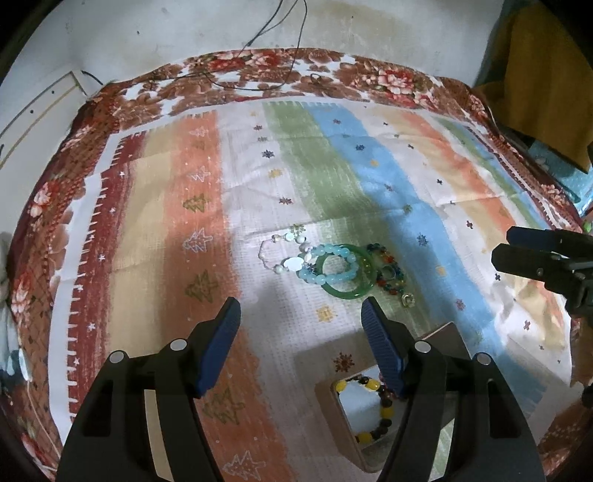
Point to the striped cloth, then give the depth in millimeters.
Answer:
(370, 185), 372 millimeters

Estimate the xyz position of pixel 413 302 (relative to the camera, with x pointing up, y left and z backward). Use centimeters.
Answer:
(-7.4, -14.7, -26.4)

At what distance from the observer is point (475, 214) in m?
0.376

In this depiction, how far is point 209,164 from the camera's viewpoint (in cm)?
35.8

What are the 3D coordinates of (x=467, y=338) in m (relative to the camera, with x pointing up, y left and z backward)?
(-0.128, -0.230, -0.230)

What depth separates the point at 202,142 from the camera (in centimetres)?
39.4

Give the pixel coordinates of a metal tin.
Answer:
[334, 401]

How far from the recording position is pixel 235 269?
263 mm

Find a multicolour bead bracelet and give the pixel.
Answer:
[393,266]

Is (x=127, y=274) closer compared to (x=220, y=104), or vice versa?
(x=127, y=274)

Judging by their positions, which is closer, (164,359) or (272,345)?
(164,359)

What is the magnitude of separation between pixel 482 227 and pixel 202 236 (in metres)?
0.511

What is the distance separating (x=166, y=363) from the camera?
0.209 ft

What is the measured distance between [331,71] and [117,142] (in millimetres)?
754

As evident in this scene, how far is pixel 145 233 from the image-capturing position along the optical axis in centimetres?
27.6

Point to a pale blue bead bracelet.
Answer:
[309,276]

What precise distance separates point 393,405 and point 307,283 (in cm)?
17.7

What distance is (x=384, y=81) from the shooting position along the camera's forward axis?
0.692 metres

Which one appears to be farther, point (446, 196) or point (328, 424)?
point (446, 196)

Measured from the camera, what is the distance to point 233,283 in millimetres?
254

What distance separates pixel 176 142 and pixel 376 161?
41.1 centimetres

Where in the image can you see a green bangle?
[360,287]

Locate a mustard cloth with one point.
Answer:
[537, 74]
